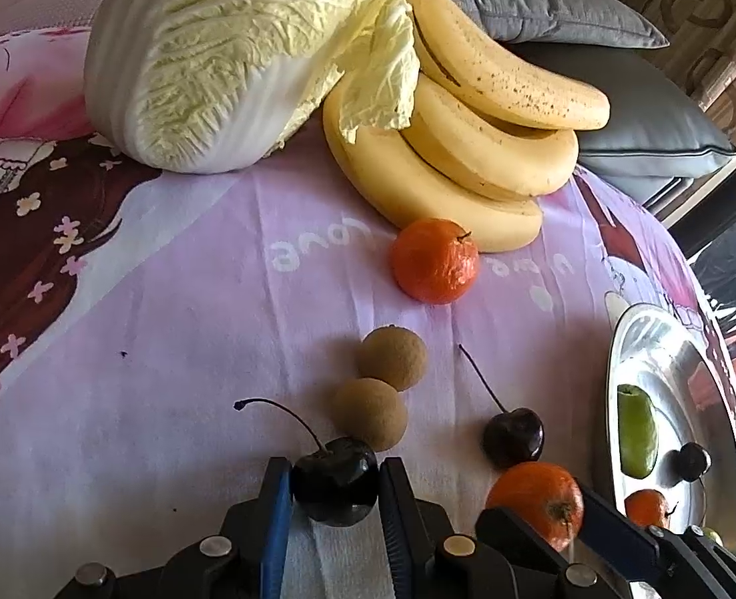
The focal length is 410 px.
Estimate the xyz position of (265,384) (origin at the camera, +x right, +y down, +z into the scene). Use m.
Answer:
(-0.036, 0.029, 0.137)

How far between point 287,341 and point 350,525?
0.231 feet

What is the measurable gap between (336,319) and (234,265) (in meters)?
0.05

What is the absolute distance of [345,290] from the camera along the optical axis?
0.17m

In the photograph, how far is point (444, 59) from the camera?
16.3cm

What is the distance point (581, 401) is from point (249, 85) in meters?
0.22

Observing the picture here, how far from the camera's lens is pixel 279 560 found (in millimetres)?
79

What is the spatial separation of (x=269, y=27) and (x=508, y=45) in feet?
1.83

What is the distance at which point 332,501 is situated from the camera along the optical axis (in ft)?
0.35

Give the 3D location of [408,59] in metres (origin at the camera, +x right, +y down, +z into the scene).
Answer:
(0.015, -0.082, 0.121)

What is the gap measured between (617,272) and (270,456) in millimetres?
323

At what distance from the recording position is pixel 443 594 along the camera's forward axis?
0.06m

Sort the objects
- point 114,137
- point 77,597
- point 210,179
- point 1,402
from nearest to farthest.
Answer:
1. point 77,597
2. point 1,402
3. point 114,137
4. point 210,179

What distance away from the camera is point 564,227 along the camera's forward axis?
11.90 inches

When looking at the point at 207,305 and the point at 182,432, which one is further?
the point at 207,305

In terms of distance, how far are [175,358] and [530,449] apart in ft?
0.47

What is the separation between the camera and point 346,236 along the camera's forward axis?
0.19 m

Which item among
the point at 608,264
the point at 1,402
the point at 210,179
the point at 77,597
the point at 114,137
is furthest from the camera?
the point at 608,264

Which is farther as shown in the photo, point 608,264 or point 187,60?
point 608,264

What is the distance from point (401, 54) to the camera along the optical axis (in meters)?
0.12

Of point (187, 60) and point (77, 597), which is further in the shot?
point (187, 60)

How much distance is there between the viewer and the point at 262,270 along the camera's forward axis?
0.530 ft

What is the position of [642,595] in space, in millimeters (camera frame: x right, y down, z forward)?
(130, 123, 117)
